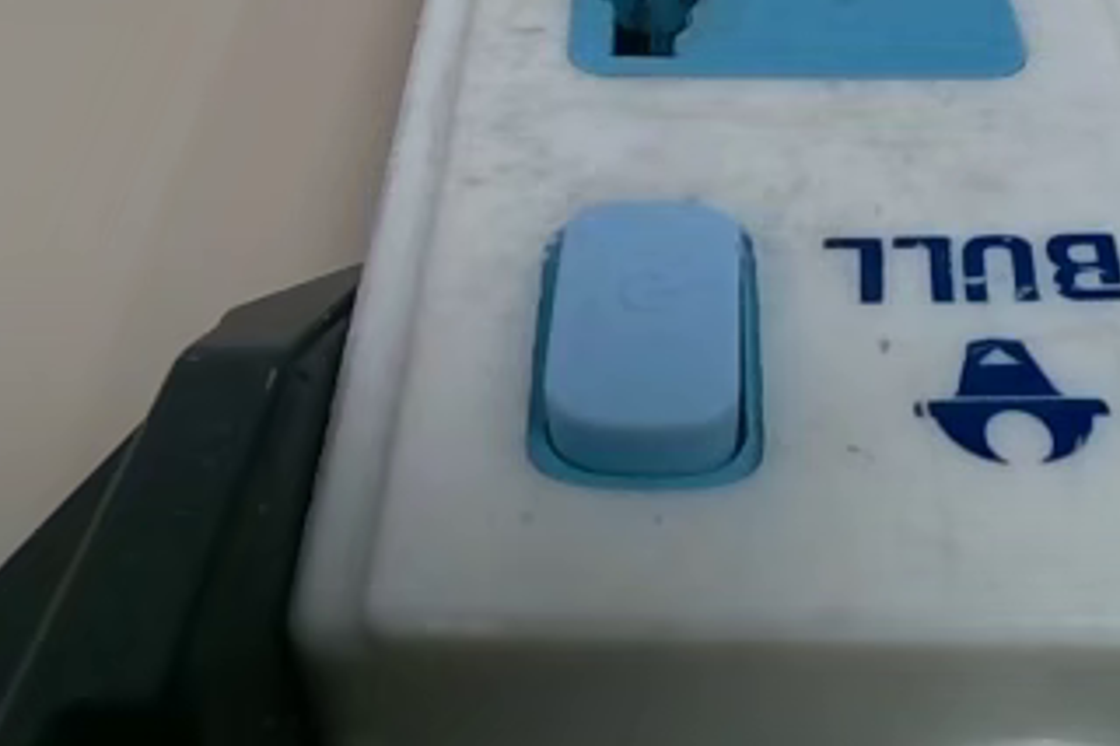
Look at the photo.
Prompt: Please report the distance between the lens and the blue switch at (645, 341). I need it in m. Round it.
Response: 0.08

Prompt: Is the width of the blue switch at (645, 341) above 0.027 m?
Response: No

